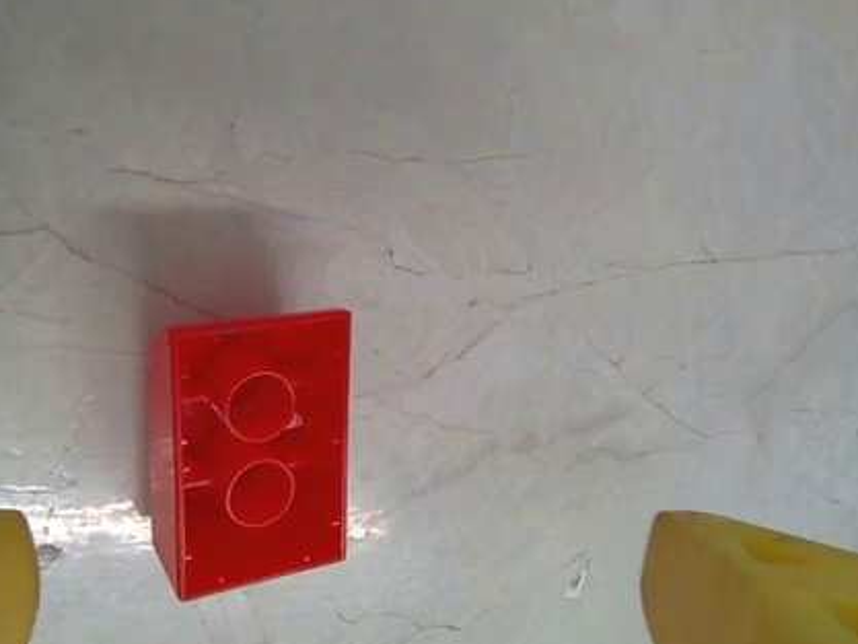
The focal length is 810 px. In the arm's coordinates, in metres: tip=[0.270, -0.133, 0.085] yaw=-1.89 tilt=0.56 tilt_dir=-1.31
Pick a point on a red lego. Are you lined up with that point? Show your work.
Red lego: pixel (252, 391)
Where the gripper would land: (204, 421)
Gap right in the picture ~ 0.008 m
Gap up in the picture ~ 0.004 m
Picture right, in the arm's axes = (cos(yaw), sin(yaw)) = (cos(-1.89), sin(-1.89)) = (-0.314, -0.949)
Picture up, in the arm's axes = (-sin(yaw), cos(yaw)) = (0.949, -0.314)
Move = gap right * picture right + gap up * picture up = 0.008 * (-0.314, -0.949) + 0.004 * (0.949, -0.314) = (0.001, -0.009) m
New position = tip + move = (0.270, -0.133) + (0.001, -0.009) = (0.271, -0.142) m
Length of the move = sqrt(0.001**2 + (-0.009)**2) = 0.009 m
Lined up (within 0.02 m)? 0.009 < 0.02, so yes
